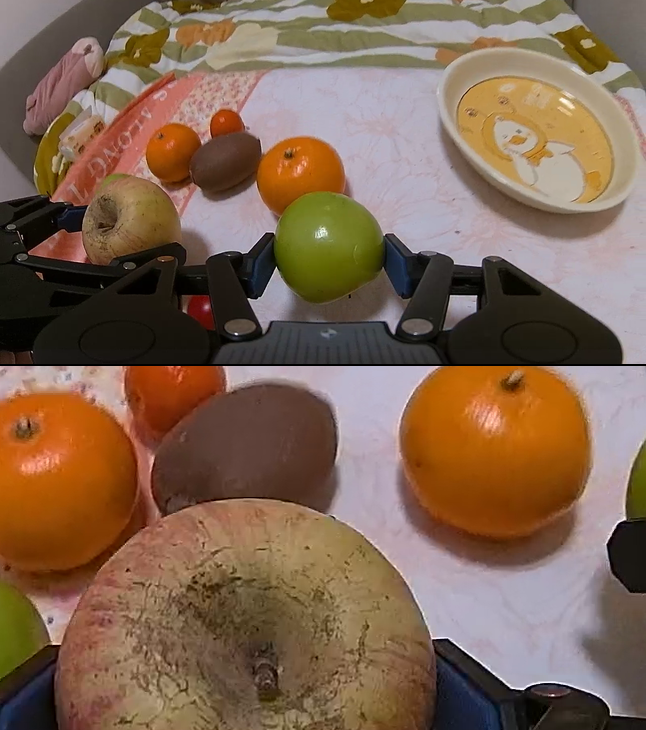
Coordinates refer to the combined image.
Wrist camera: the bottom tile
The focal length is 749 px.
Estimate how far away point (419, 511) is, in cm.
24.2
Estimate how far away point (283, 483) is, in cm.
21.8
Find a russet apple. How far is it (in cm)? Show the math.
Location: (247, 679)
Endpoints: (57, 677), (435, 684)
Apparent span = √((435 − 57)² + (684 − 677)²) = 378 px
Actual span ≈ 6.4 cm
Distance = focal length × actual span ÷ apparent span = 749 × 6.4 ÷ 378 = 12.7 cm
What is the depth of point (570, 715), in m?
0.094
